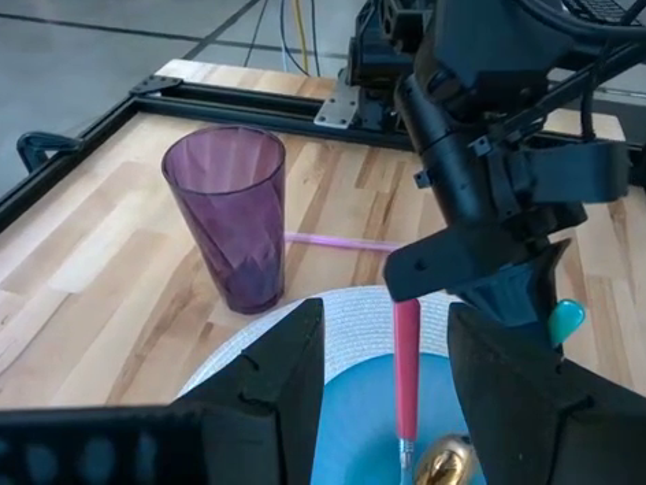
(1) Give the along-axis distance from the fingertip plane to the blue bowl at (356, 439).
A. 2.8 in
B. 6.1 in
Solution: B
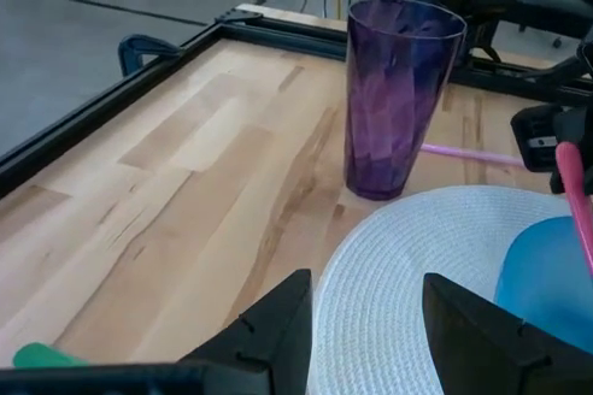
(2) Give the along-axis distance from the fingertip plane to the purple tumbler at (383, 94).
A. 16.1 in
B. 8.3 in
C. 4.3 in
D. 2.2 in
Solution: B
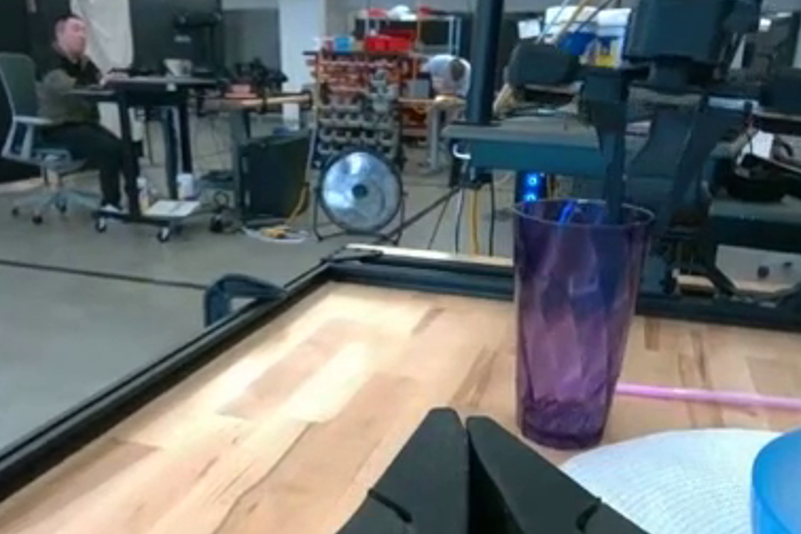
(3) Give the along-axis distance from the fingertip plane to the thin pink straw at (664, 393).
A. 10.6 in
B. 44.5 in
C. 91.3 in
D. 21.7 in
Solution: A
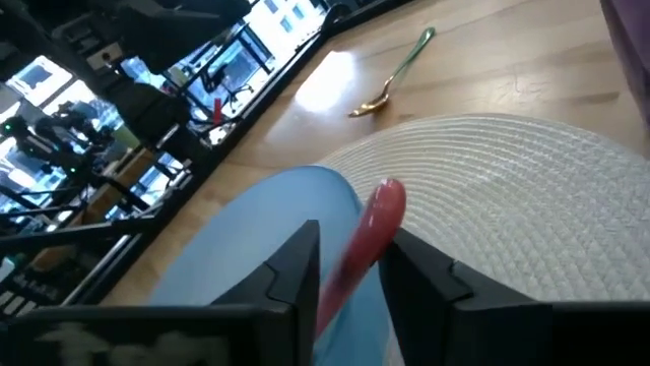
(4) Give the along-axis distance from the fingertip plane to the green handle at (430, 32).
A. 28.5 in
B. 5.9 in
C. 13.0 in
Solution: C
